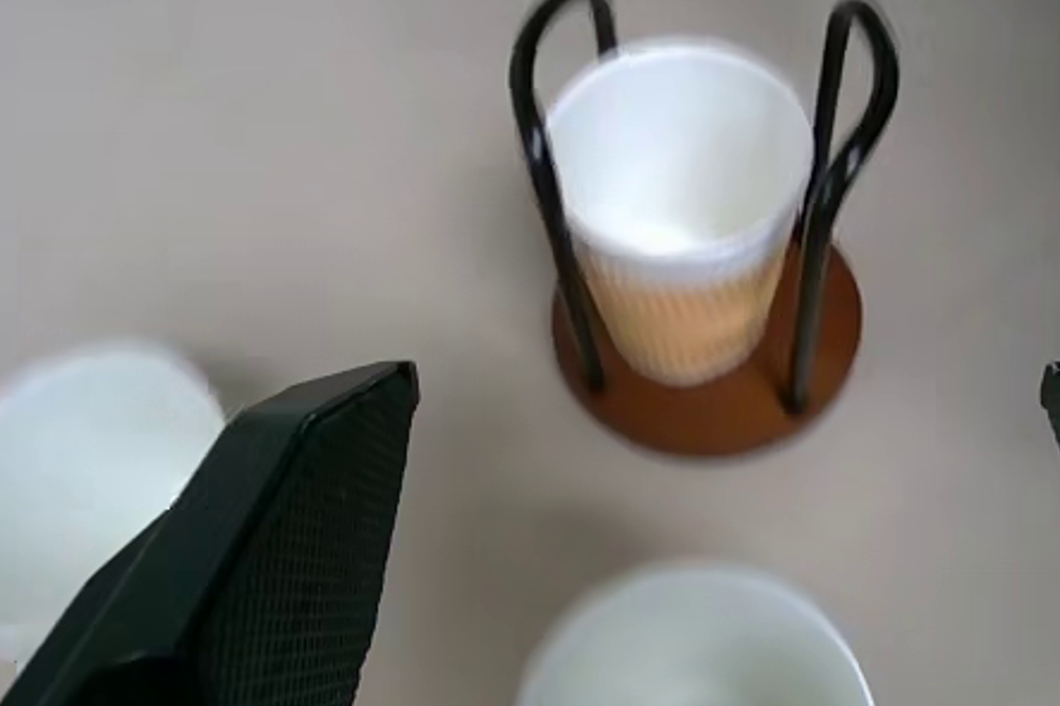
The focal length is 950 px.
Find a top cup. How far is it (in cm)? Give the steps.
Pixel: (680, 137)
Opposite edges: (660, 42), (730, 369)
Span in the image = sqrt((730 - 660)^2 + (369 - 42)^2) = 334 px
Real span ≈ 10.3 cm
Depth = focal length * real span / span in the image = 950 * 10.3 / 334 = 29.3 cm
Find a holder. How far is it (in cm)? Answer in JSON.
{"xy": [759, 403], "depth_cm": 30.6}
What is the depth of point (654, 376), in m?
0.307
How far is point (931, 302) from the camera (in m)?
0.326
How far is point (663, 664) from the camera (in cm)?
25.3
